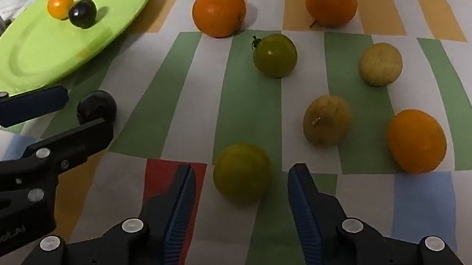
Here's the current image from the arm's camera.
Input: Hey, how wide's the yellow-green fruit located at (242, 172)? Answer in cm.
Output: Approx. 2.8 cm
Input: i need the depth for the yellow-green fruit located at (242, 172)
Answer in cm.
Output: Approx. 12.6 cm
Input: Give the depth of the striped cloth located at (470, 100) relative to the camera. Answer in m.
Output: Approx. 0.153 m
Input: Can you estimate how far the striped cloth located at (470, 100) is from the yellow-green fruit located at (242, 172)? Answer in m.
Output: Approx. 0.164 m
